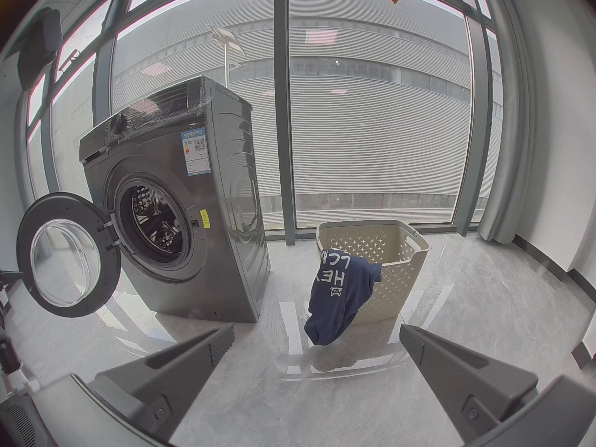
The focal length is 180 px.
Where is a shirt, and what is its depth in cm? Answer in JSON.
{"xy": [339, 293], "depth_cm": 47.5}
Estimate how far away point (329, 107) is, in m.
0.987
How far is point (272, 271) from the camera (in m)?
0.999
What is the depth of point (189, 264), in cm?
52.6
